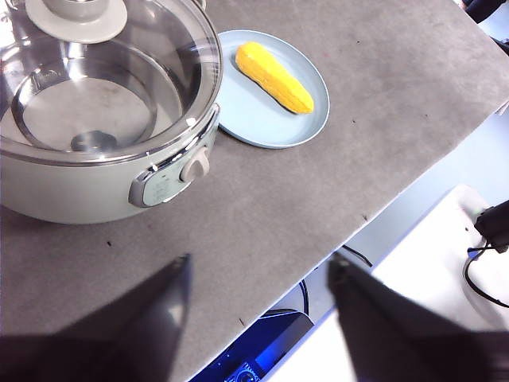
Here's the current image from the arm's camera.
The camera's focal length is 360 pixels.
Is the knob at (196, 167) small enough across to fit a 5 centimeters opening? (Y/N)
Y

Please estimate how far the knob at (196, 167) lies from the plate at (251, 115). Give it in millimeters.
Close to 181 millimeters.

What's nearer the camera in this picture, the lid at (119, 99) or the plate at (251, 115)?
Should be the lid.

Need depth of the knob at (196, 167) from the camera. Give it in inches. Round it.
Close to 13 inches.

